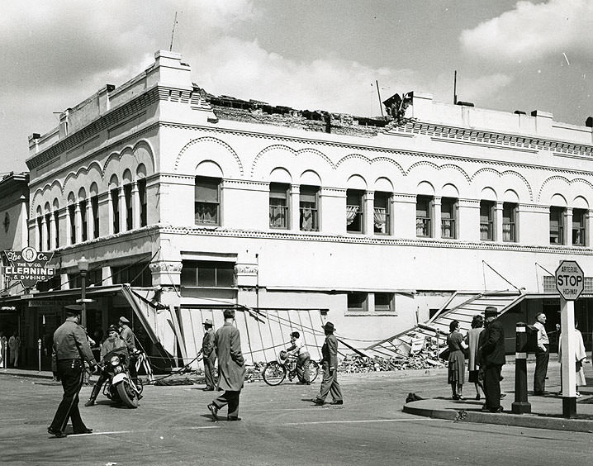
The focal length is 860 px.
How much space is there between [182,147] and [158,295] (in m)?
5.44

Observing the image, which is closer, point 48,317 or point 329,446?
point 329,446

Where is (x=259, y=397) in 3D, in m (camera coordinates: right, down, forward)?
(-0.89, 4.01, 20.83)

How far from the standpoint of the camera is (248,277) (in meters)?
32.1

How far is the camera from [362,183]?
34.8 m

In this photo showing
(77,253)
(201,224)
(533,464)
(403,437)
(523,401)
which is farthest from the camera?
(77,253)

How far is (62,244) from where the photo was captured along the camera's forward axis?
1549 inches

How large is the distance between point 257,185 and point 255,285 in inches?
149

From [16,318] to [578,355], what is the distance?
33.3 meters

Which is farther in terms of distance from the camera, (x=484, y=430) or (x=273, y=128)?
(x=273, y=128)

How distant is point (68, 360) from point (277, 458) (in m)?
4.01

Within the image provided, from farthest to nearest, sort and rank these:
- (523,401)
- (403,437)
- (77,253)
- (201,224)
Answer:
1. (77,253)
2. (201,224)
3. (523,401)
4. (403,437)

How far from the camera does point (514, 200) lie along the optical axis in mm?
38344

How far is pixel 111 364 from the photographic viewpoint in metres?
18.1

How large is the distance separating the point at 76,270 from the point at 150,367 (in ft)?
35.9

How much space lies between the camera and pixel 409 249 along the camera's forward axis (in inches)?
1404

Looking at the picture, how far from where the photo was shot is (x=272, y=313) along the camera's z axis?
3119cm

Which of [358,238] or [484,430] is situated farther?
[358,238]

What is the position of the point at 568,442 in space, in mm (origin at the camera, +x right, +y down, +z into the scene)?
(3930, 3023, 12367)

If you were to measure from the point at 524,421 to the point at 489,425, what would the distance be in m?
0.64

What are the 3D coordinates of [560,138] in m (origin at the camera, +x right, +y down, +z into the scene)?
(12.35, -4.43, 40.09)

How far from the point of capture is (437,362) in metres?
31.8

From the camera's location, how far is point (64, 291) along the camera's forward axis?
32.1 m
